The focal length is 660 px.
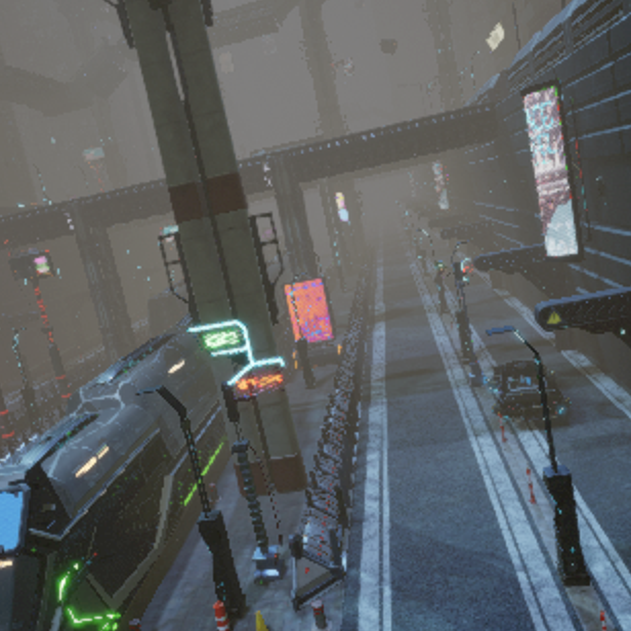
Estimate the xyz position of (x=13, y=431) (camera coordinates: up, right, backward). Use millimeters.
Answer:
(-5833, -15258, -32125)

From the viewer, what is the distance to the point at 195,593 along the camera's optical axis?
646 inches

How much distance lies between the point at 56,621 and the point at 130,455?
5.09m

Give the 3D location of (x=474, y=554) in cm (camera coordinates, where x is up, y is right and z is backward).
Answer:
(-570, 374, -1588)

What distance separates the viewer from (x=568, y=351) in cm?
3006

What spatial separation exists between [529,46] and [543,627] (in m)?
26.7

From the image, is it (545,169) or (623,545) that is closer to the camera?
(623,545)

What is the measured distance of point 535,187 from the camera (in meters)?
32.7

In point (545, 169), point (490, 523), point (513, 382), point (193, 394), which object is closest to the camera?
point (490, 523)

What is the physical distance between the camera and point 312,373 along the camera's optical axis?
32041 mm

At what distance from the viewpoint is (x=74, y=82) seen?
243ft

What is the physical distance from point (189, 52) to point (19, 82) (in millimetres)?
54392

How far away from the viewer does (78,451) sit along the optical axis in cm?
1928

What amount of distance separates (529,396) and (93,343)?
4876 centimetres

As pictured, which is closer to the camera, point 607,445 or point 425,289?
point 607,445

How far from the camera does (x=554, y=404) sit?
2258cm

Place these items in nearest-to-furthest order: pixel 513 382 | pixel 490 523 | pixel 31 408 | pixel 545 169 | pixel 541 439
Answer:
pixel 490 523, pixel 541 439, pixel 513 382, pixel 545 169, pixel 31 408

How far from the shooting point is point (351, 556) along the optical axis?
55.0ft

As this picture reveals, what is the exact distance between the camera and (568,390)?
83.1 ft

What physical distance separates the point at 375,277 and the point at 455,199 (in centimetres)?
1154

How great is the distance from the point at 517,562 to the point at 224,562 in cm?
668

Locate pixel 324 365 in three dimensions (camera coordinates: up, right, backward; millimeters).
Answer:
(-2767, 409, -36054)

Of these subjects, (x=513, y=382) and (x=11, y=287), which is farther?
(x=11, y=287)
